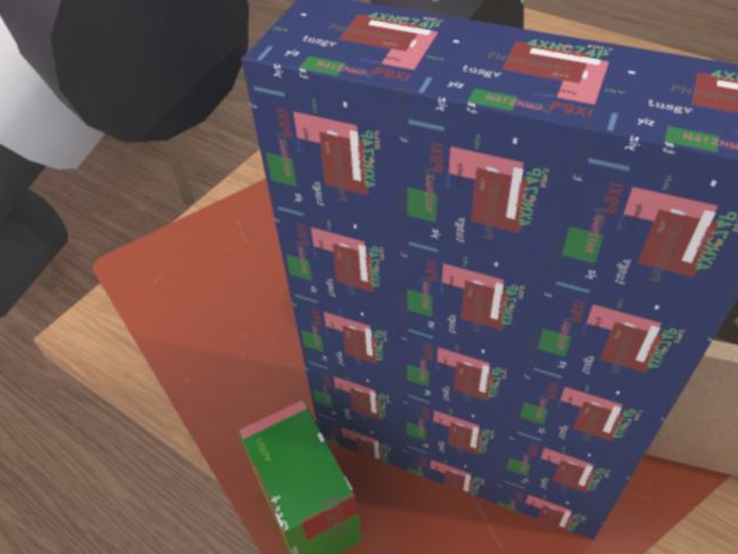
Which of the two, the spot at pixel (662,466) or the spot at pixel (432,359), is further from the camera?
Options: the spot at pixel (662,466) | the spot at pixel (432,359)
the spot at pixel (662,466)
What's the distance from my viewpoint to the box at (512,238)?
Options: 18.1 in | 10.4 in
10.4 in
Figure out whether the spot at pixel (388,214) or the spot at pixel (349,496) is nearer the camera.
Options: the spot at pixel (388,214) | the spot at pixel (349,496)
the spot at pixel (388,214)
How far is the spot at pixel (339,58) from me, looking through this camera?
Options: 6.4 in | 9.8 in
9.8 in
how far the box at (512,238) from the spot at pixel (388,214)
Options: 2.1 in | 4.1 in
2.1 in
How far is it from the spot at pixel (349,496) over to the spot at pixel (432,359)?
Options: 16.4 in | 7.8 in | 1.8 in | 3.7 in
3.7 in
